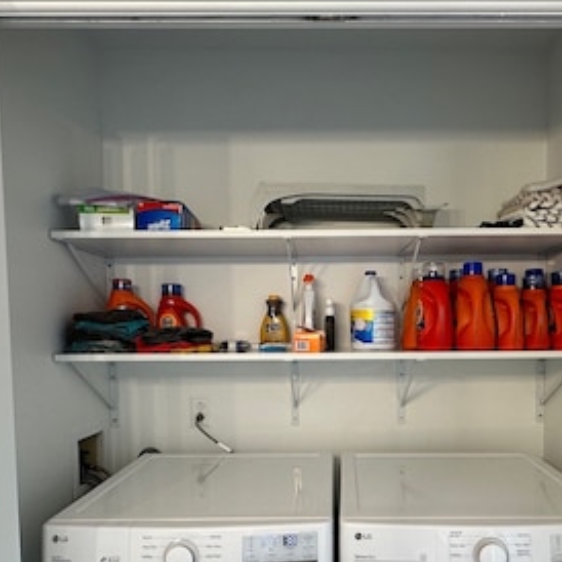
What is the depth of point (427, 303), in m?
1.90
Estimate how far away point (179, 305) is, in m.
2.06
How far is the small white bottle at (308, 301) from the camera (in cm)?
205.7
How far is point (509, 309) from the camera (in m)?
1.89
